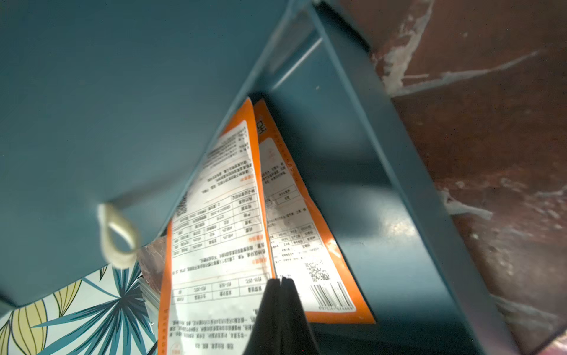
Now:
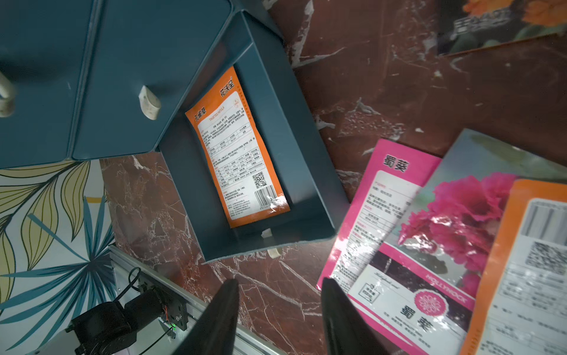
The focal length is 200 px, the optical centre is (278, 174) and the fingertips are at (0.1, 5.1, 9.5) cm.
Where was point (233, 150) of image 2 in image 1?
[269, 219]
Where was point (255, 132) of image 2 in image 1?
[308, 201]
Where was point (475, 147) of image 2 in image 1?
out of view
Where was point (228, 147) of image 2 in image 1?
[260, 214]
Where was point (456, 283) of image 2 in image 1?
out of view
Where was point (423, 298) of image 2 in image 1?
out of view
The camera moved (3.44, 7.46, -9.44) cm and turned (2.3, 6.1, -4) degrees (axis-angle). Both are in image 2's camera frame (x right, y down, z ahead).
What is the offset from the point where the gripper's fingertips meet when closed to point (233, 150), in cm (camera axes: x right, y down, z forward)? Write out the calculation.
In image 1: (269, 219)
Lens distortion: small
Corrected for the turn = (269, 219) rotated by (-2.3, -6.1, 4) degrees = (244, 227)
Disparity in y = 227 − 150 = 77 px
Pixels from centre = 227 − 174 = 53 px
Depth = (focal length × move down − pixels from centre × move ahead) ÷ disparity = (200 × 7.46 − 53 × (-9.44)) ÷ 77 = (1492 − (-500.32)) ÷ 77 = 1992.32 ÷ 77 = 25.9 cm
Right of the camera = (x − centre x) × depth ÷ focal length = (233 − 278) × 25.9 ÷ 200 = -5.8 cm
Down from the camera = (y − centre y) × depth ÷ focal length = (150 − 174) × 25.9 ÷ 200 = -3.1 cm
Offset = (right, down, depth) − fingertips = (-5.8, -3.1, 25.9) − (0.1, 5.1, 9.5) = (-5.9, -8.2, 16.4) cm
If I closed now, would that point be between the fingertips? no
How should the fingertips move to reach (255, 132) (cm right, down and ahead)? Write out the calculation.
In image 1: (308, 201)
Lens distortion: small
Corrected for the turn = (308, 201) rotated by (-2.3, -6.1, 4) degrees = (284, 210)
Disparity in y = 210 − 132 = 78 px
Pixels from centre = 210 − 174 = 36 px
Depth = (focal length × move down − pixels from centre × move ahead) ÷ disparity = (200 × 7.46 − 36 × (-9.44)) ÷ 78 = (1492 − (-339.84)) ÷ 78 = 1831.84 ÷ 78 = 23.5 cm
Right of the camera ≈ -2.7 cm
Down from the camera ≈ -4.6 cm
Offset = (right, down, depth) − fingertips = (-2.7, -4.6, 23.5) − (0.1, 5.1, 9.5) = (-2.8, -9.7, 14.0) cm
If I closed now, would that point be between the fingertips? no
